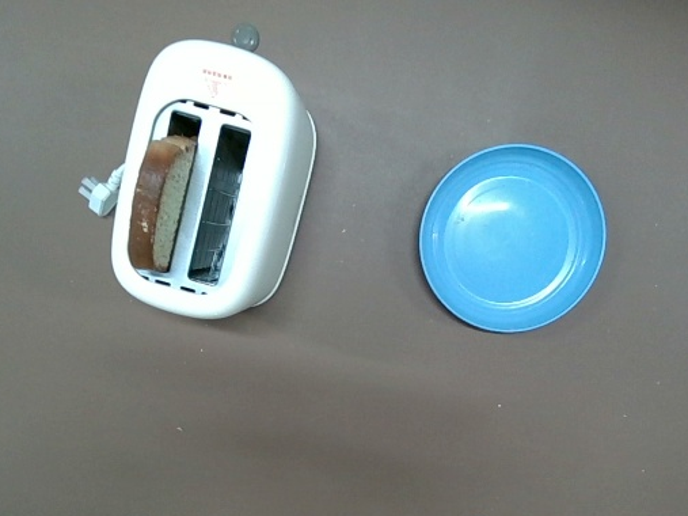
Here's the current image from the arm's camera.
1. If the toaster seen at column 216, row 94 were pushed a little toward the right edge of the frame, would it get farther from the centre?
no
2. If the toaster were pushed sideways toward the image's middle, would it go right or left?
right
